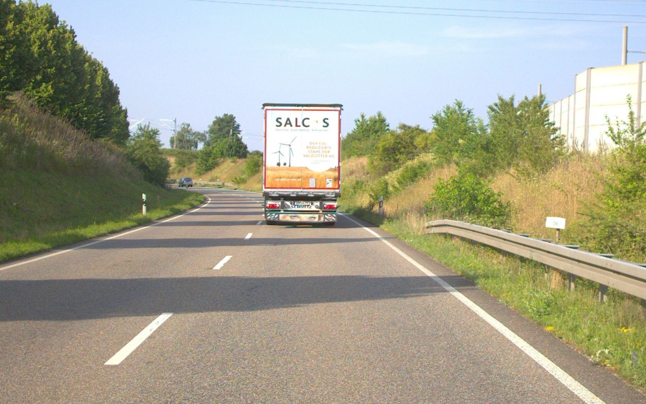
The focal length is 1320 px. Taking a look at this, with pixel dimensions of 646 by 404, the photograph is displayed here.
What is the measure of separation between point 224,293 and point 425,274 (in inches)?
192

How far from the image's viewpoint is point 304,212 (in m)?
42.2

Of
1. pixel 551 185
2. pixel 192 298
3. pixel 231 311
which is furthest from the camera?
pixel 551 185

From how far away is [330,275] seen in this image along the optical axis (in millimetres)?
20686

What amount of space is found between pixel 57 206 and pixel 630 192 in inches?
897

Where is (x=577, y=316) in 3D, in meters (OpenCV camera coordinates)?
(2.65, 1.18, 13.67)

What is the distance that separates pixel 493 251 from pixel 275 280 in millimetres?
6733

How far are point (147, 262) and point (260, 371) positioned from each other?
13606 mm

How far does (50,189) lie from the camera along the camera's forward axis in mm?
47934

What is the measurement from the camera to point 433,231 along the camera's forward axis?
33741mm

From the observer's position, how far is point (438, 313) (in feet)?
49.5

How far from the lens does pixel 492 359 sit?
1131cm

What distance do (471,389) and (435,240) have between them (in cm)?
2054

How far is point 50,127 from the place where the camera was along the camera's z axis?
6848 centimetres

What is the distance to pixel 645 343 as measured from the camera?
1153 centimetres

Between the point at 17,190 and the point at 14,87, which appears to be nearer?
the point at 17,190

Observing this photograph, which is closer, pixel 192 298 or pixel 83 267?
pixel 192 298

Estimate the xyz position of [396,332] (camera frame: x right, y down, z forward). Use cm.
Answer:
(74, 131, 1328)

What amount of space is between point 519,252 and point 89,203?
101 ft

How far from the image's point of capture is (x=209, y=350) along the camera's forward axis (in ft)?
38.4

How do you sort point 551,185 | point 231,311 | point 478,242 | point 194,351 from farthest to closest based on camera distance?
point 551,185
point 478,242
point 231,311
point 194,351

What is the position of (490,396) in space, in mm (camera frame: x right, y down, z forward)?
(1196, 1375, 9391)
